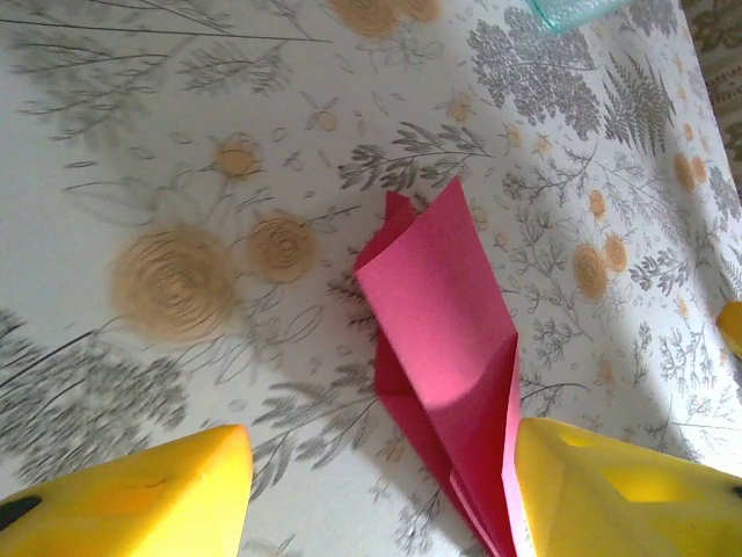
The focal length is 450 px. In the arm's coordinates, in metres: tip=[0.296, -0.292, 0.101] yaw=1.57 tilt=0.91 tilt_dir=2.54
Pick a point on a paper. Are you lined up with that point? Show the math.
Paper: pixel (446, 308)
Where the gripper would land if it went straight down: (246, 426)
Error right in the picture ≈ 0.078 m
Error up in the picture ≈ 0.046 m
Picture right, in the arm's axes = (cos(yaw), sin(yaw)) = (cos(1.57), sin(1.57)) = (0.001, 1.000)
Picture up, in the arm's axes = (-sin(yaw), cos(yaw)) = (-1.000, 0.001)
Move = error right × picture right + error up × picture up = 0.078 × (0.001, 1.000) + 0.046 × (-1.000, 0.001) = (-0.046, 0.078) m
Target = tip + move = (0.296, -0.292) + (-0.046, 0.078) = (0.250, -0.214) m
Length of the move = √((-0.046)² + 0.078²) = 0.091 m
Lined up (within 0.02 m)? 0.091 ≥ 0.02, so no
